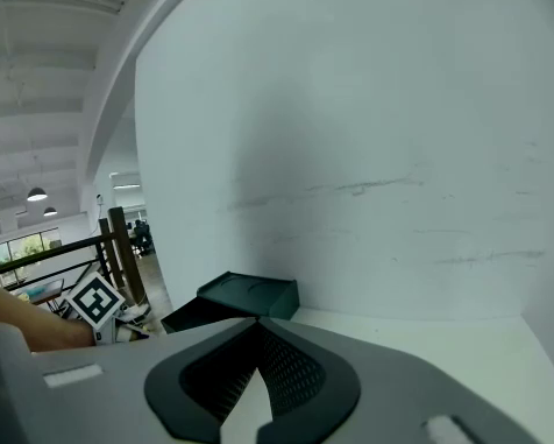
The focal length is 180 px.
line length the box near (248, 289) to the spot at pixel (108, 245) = 119.1 inches
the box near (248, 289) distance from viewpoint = 17.2 inches
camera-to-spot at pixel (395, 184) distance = 11.7 inches
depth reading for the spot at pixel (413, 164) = 10.8 inches
